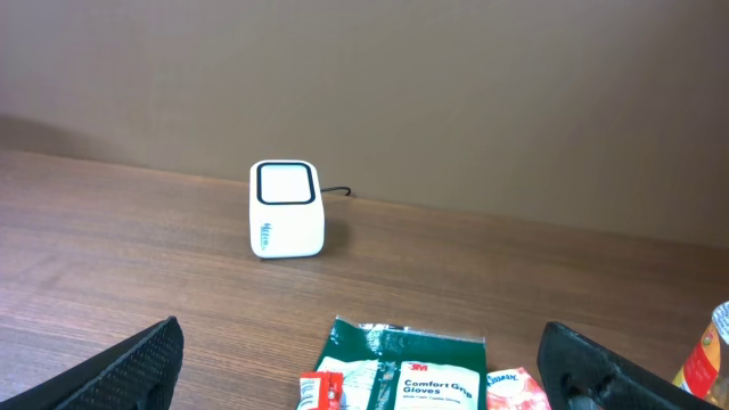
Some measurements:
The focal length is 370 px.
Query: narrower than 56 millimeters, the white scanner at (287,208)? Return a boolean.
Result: False
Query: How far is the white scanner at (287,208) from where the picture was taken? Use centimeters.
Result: The camera is 44.5 centimeters from the white scanner at (287,208).
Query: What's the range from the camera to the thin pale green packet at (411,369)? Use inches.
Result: 11.3 inches from the camera.
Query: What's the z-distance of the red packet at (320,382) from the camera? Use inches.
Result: Roughly 10.9 inches.
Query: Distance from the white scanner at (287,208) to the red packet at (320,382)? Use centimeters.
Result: Just about 21.9 centimeters.
